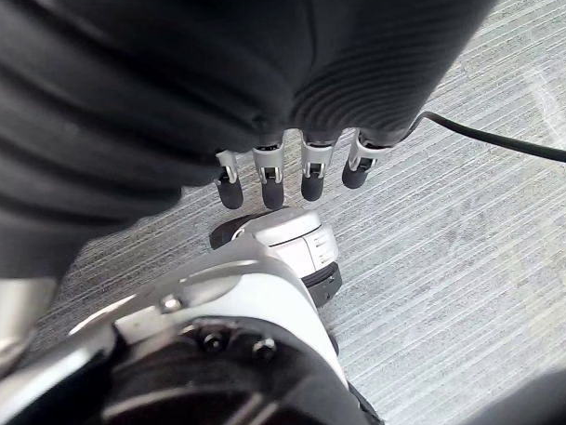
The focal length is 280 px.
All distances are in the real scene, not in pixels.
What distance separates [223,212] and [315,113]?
1.651ft

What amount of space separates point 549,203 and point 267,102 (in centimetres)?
86.2

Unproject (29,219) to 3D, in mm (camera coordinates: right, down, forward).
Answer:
(-68, 2, 72)

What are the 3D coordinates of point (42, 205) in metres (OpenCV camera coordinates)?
(-0.063, -0.002, 0.072)

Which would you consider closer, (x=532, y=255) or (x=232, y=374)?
(x=232, y=374)

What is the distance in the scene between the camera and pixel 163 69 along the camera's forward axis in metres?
0.066

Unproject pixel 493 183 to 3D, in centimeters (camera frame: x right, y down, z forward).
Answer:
(47.3, -6.5, 65.0)

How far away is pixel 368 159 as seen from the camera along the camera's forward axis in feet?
0.643

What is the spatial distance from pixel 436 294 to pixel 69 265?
701 millimetres

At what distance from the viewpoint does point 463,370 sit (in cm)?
64.6

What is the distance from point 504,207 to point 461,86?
290 mm

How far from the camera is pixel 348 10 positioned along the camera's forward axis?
6.1 centimetres

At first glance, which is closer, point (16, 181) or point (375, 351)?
point (16, 181)

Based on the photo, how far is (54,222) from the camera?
76 millimetres

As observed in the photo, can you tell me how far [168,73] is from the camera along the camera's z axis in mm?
67

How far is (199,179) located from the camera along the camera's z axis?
0.281 ft

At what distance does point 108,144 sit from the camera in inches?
2.75

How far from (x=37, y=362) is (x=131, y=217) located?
63mm

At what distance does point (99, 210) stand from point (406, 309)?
2.202 feet

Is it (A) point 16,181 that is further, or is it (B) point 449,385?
(B) point 449,385

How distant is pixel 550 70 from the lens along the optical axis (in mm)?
676
